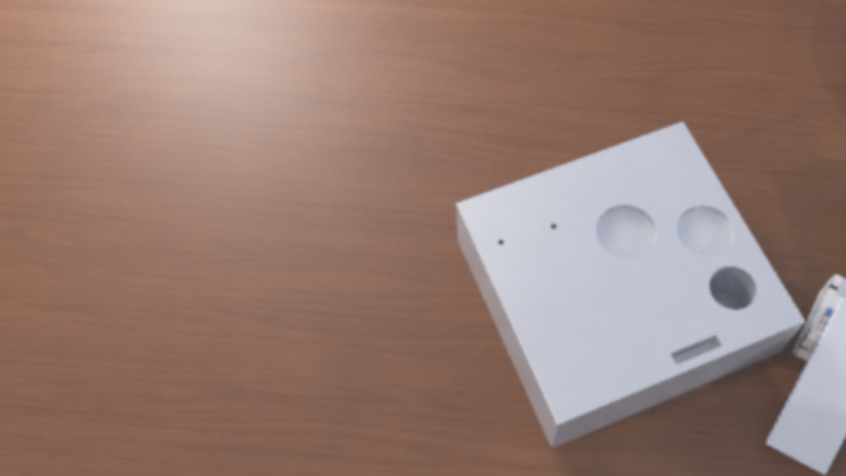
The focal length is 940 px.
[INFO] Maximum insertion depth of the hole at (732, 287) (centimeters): 4.1
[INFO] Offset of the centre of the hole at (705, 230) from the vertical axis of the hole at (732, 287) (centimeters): 4.9
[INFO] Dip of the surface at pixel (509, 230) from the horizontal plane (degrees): 1
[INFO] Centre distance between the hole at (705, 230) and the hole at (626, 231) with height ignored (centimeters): 5.9
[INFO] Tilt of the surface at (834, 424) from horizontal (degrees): 26
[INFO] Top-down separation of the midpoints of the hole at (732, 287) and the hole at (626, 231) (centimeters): 8.7
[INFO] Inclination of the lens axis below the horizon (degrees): 63
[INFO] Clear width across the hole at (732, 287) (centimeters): 3.5
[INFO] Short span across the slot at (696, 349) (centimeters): 0.9
